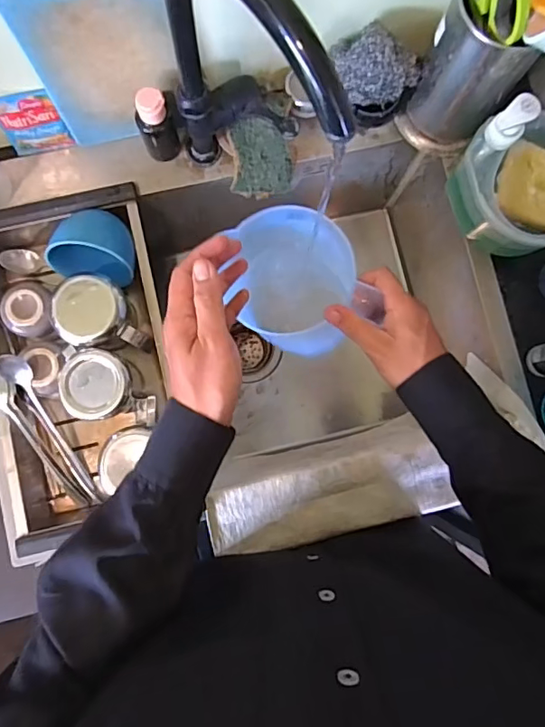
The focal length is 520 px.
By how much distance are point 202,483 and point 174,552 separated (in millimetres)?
53

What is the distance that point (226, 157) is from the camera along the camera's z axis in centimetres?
60.0

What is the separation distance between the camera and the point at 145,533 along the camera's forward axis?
0.369 meters

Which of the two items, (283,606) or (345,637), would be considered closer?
(345,637)

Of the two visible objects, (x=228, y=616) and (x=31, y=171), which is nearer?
(x=228, y=616)

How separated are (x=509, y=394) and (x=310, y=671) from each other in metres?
0.414

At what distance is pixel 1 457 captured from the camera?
0.568m

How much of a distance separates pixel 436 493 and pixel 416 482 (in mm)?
26

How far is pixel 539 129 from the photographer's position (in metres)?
0.548

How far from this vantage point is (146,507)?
14.69 inches

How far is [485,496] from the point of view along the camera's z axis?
0.421m

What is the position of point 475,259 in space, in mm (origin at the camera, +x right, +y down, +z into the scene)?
(238, -122, 600)

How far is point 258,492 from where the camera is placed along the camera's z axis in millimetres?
572

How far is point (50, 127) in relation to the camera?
56.9cm

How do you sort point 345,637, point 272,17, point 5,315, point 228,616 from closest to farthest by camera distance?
1. point 272,17
2. point 345,637
3. point 228,616
4. point 5,315

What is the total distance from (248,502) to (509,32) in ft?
1.684

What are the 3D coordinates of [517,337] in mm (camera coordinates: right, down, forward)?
(283, -30, 595)

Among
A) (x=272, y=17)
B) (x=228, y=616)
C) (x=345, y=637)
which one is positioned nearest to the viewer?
(x=272, y=17)

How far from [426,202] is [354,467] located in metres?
0.371

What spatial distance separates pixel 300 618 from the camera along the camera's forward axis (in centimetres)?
34.8

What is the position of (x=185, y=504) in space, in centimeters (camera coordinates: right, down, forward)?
(-6.5, 10.6, 39.1)

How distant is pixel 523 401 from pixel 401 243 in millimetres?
319

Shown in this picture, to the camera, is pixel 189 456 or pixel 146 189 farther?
pixel 146 189
